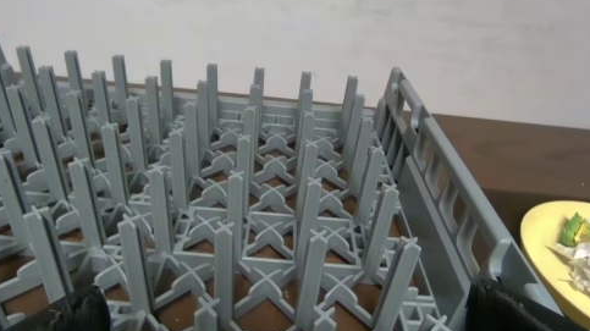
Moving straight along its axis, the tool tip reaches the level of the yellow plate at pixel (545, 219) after 25.2 cm.
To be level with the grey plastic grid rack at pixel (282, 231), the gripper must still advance 21.0 cm.
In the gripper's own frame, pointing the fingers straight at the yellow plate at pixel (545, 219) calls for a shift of 25.7 cm to the right and 14.7 cm down.
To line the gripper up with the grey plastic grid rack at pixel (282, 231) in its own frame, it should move 0.1 cm to the left and 13.1 cm down.
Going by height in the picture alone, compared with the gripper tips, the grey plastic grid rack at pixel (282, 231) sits higher.
